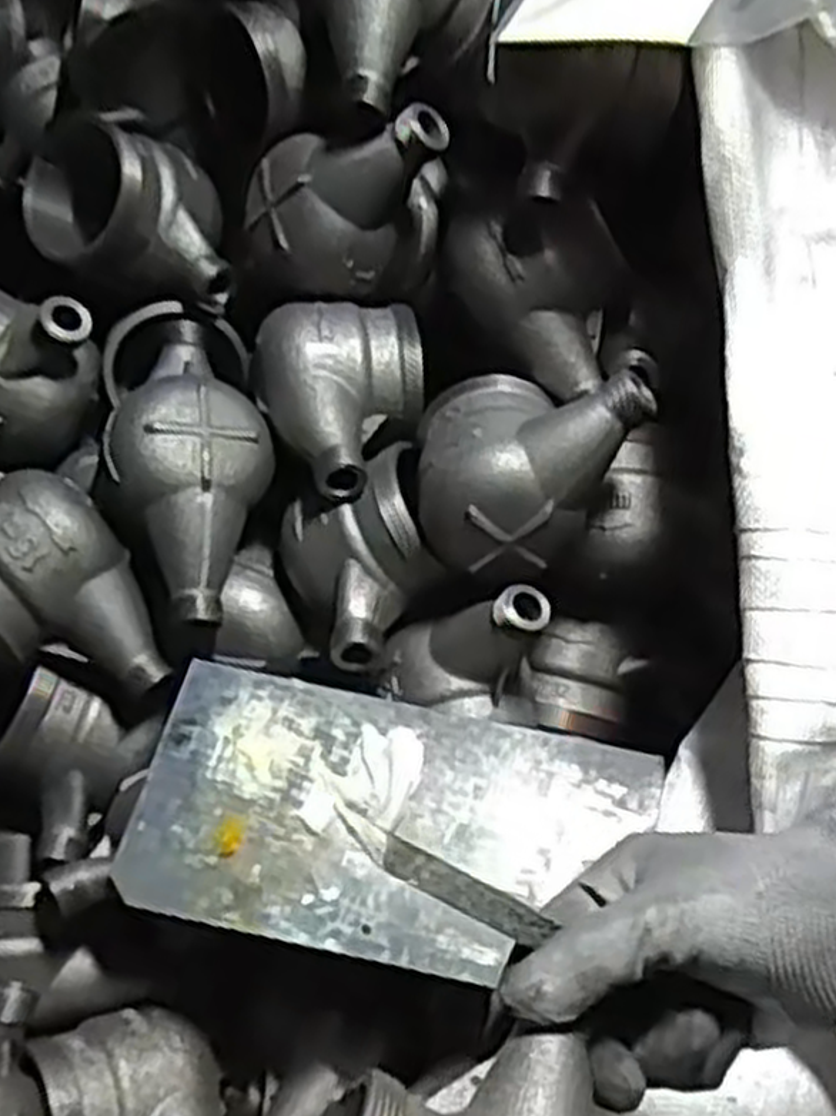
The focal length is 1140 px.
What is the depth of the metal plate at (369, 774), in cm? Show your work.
Endpoints: (166, 718), (649, 827)
Physical span ≈ 23.3 cm
Span in pixels = sqrt((649 - 166)^2 + (827 - 718)^2) = 495 px
Distance from the camera = focal length * physical span / span in pixels = 1140 * 23.3 / 495 = 53.7 cm
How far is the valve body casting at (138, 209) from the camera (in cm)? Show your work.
Endpoints: (22, 209), (220, 209)
Physical span ≈ 10.8 cm
Span in pixels = 220 - 22 = 198 px
Distance from the camera = focal length * physical span / span in pixels = 1140 * 10.8 / 198 = 62.2 cm
